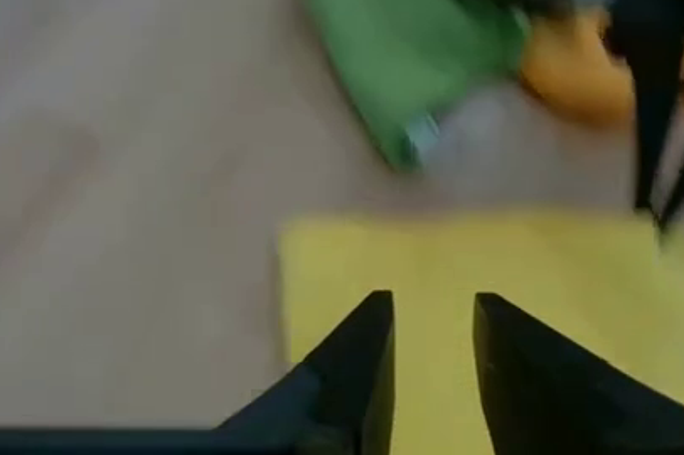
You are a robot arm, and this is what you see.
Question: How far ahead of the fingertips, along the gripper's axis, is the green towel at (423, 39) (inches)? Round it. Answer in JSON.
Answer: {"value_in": 8}

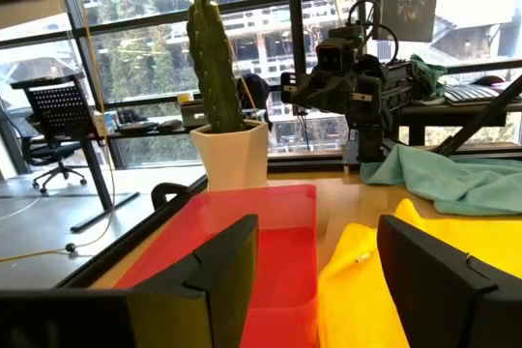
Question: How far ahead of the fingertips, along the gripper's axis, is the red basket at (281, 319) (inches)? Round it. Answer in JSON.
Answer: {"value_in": 4}

